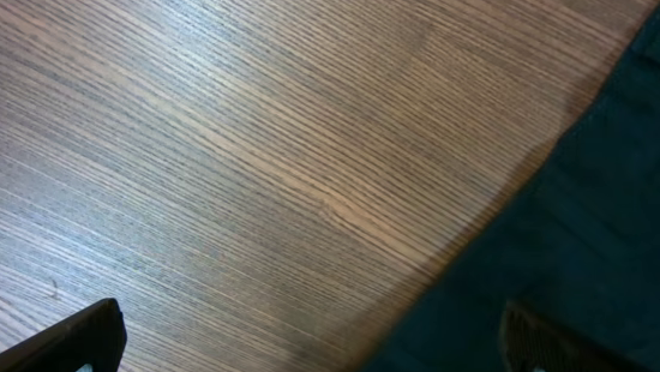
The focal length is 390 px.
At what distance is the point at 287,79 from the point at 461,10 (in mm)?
83

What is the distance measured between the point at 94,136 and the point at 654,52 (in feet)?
0.853

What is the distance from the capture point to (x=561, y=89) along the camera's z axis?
0.591ft

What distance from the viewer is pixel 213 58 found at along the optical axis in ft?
0.574

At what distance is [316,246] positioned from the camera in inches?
7.50

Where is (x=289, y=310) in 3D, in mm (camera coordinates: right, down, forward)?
(-20, 62, 196)

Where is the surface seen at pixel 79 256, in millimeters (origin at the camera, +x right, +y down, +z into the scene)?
(-125, 35, 189)

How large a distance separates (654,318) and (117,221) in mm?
271

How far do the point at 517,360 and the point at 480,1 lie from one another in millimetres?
150

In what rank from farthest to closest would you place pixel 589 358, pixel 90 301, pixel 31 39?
pixel 90 301, pixel 31 39, pixel 589 358

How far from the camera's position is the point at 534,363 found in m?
0.083

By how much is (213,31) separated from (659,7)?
0.198 m

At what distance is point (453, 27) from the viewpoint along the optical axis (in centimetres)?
17.5

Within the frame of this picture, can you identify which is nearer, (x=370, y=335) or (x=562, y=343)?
(x=562, y=343)

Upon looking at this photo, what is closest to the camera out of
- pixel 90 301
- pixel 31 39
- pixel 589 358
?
pixel 589 358

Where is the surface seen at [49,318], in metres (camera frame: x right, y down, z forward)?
(-0.145, 0.069, 0.195)

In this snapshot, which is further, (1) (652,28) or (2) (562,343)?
(1) (652,28)

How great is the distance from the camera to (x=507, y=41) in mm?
176

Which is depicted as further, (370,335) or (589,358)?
(370,335)

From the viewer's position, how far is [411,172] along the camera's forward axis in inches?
7.29

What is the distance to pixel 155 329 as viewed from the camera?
0.645ft

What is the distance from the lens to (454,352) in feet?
0.658

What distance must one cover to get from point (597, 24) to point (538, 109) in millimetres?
44
